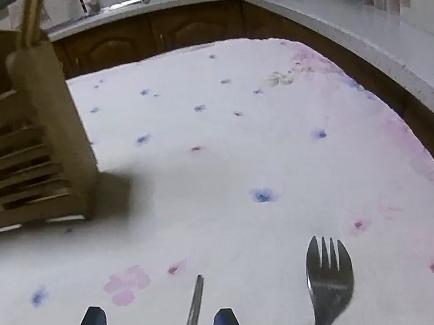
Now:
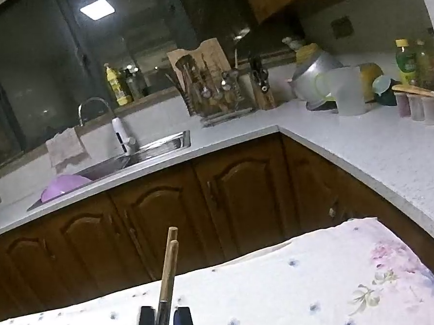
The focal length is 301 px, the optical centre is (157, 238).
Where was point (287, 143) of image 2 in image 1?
[246, 10]
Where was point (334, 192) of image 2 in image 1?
hidden
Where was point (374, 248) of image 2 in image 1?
[296, 53]
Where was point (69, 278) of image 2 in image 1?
hidden
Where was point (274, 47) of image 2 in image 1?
out of view
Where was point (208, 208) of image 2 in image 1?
hidden
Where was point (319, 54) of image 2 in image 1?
out of view
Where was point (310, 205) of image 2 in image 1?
hidden
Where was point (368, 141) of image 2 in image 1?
[318, 5]
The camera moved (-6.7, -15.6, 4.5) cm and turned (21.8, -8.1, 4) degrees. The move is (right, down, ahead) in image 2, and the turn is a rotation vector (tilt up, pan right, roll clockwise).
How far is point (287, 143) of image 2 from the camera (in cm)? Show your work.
Same point in image 1: (246, 10)
Lens distortion: too large to triangulate
Depth ≈ 96.1 cm
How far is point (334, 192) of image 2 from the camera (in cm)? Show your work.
Same point in image 1: hidden, so can't triangulate
Depth ≈ 66.6 cm
